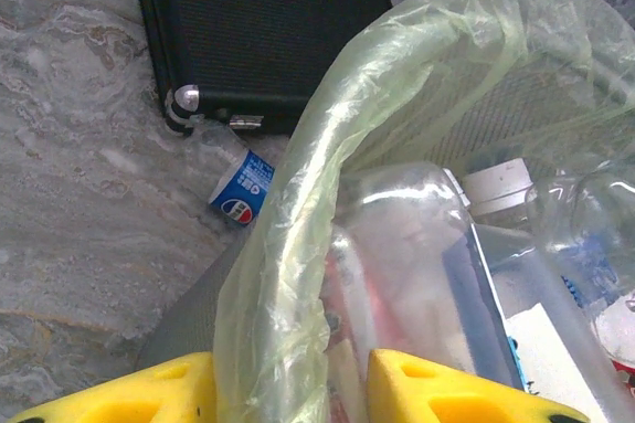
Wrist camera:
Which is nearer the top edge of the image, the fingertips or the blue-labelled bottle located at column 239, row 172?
the blue-labelled bottle located at column 239, row 172
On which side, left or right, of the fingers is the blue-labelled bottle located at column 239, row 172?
left
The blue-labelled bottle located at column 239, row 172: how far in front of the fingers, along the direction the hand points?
25.7 centimetres
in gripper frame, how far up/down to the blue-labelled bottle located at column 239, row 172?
5.0 centimetres down
